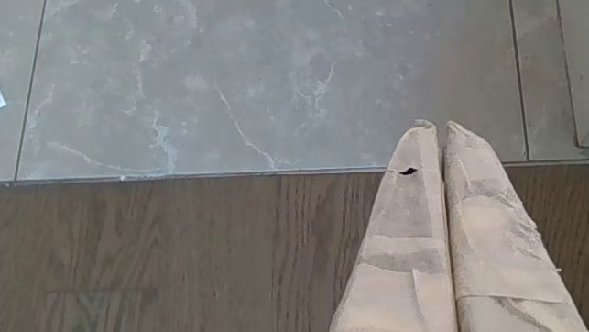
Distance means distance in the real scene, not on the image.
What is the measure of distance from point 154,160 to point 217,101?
0.10m

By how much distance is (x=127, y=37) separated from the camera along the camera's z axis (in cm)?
82.1

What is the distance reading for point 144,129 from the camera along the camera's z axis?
30.42 inches

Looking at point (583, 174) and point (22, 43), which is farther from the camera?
point (22, 43)

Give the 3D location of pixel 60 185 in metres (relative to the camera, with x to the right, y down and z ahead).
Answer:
(-0.277, 0.024, 0.764)

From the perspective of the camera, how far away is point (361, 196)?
0.70 meters

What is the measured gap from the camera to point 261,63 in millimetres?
780

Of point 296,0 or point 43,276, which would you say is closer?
point 43,276

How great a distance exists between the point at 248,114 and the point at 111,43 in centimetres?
21.3

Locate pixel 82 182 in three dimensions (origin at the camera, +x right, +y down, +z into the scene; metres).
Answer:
(-0.251, 0.021, 0.760)

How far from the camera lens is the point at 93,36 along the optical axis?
828 mm

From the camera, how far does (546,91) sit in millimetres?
707

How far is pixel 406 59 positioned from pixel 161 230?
1.196ft

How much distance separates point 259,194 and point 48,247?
0.25 metres

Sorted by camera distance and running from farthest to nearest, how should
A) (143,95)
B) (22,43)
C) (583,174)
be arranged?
(22,43)
(143,95)
(583,174)

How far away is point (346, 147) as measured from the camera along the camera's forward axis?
2.379 ft

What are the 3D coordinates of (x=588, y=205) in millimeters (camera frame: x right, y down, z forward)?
(343, 47, 656)

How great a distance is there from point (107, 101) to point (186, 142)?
0.12 m

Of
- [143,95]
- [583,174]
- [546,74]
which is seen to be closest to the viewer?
[583,174]

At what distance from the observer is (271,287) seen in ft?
2.25

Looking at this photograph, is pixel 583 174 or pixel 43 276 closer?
pixel 583 174

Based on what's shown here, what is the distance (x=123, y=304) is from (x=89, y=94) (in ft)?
0.89

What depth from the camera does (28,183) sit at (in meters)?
0.77
